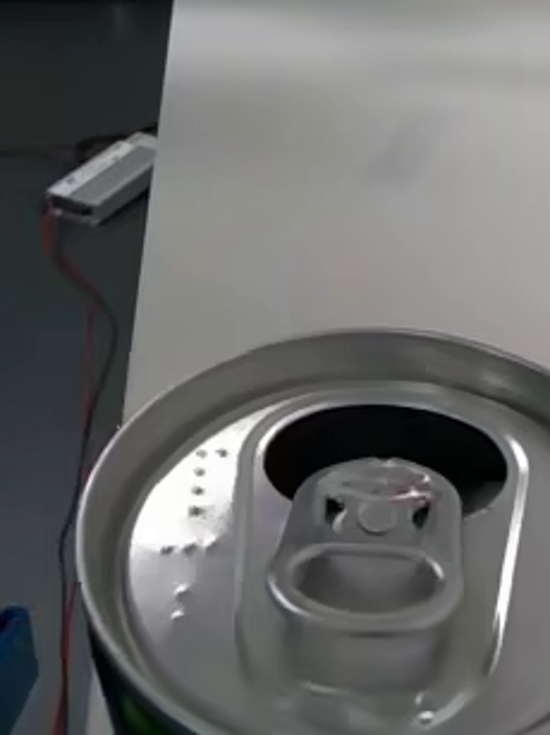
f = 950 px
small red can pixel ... not found
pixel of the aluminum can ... <376, 642>
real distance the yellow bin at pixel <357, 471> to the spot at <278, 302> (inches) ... no yellow bin in view
